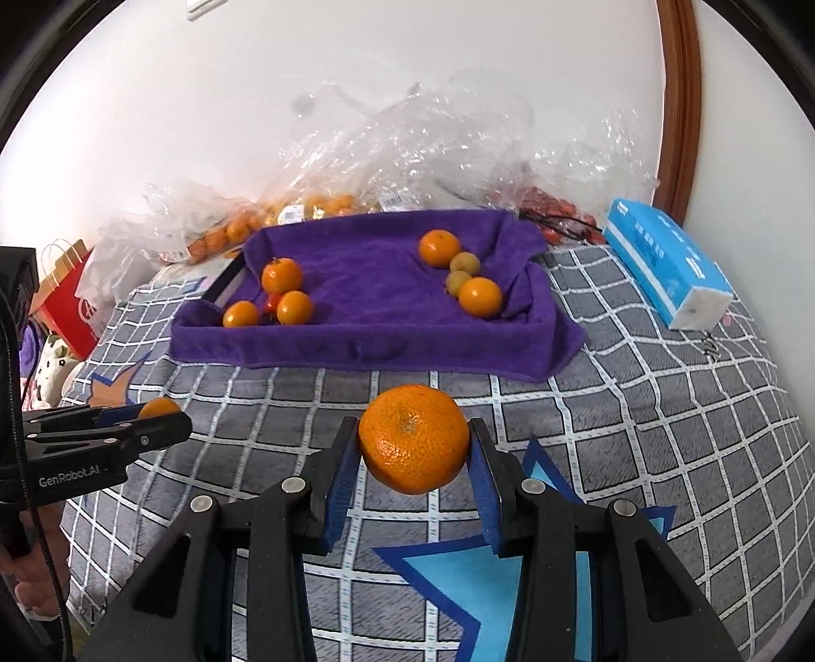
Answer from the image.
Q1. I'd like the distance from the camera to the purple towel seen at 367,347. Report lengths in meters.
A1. Roughly 0.216 m.

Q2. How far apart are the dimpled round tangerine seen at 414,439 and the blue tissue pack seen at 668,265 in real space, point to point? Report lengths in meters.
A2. Roughly 0.275 m.

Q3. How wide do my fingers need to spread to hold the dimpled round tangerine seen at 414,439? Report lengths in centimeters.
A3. Roughly 3.8 cm.

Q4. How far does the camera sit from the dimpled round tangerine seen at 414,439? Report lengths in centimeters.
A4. Roughly 9.8 cm.

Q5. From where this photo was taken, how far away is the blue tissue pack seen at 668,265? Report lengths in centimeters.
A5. Roughly 20.8 cm.

